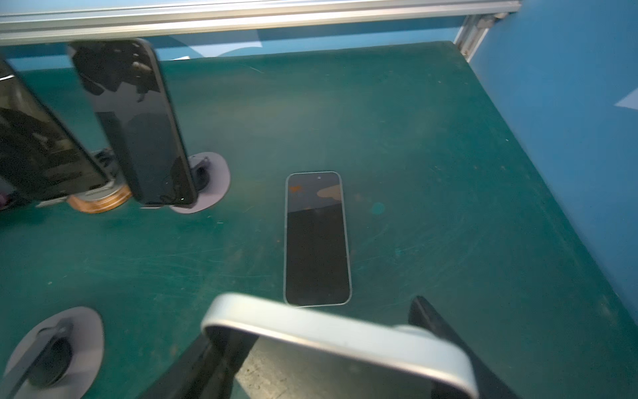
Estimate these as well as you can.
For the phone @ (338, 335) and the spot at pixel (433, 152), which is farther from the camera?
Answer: The spot at pixel (433, 152) is farther.
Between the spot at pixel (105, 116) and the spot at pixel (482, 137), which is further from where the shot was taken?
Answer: the spot at pixel (482, 137)
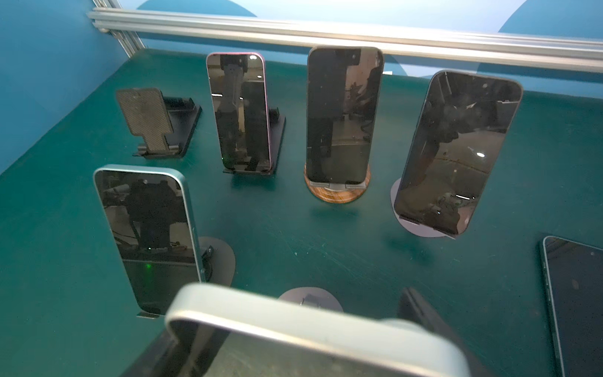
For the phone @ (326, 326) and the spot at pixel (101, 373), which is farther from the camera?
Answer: The spot at pixel (101, 373) is farther.
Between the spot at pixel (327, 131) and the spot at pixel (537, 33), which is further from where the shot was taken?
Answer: the spot at pixel (537, 33)
